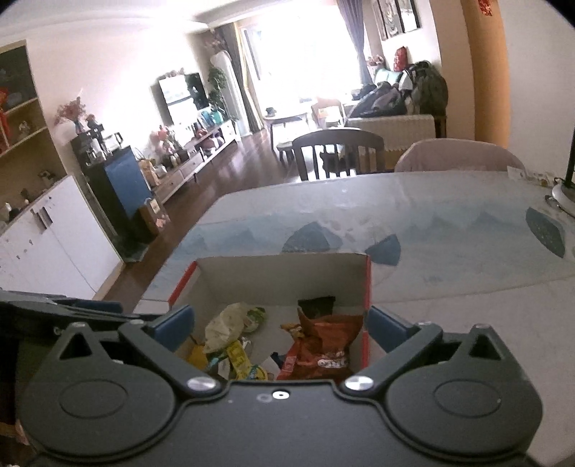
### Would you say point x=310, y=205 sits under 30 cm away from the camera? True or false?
false

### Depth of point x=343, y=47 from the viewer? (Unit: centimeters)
~344.6 cm

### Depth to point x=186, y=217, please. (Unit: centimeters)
~258.4 cm

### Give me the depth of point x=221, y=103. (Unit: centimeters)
~402.1 cm

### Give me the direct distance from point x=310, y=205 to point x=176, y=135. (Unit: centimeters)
~325.4 cm

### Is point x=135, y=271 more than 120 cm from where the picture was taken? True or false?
true

